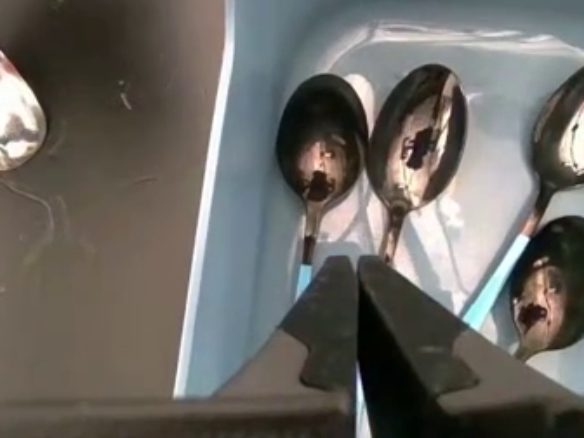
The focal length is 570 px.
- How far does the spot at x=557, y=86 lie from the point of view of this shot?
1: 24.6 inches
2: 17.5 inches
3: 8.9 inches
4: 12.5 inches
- 3
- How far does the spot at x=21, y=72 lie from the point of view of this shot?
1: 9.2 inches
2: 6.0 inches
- 1
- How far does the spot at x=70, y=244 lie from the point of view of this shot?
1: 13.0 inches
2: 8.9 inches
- 2
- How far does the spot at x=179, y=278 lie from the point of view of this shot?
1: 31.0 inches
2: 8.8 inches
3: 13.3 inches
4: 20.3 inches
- 2
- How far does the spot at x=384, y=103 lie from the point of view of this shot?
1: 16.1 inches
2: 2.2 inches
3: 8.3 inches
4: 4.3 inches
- 3
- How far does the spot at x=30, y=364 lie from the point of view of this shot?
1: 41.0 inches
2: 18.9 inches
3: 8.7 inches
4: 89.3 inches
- 3
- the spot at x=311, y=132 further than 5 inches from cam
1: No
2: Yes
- 2
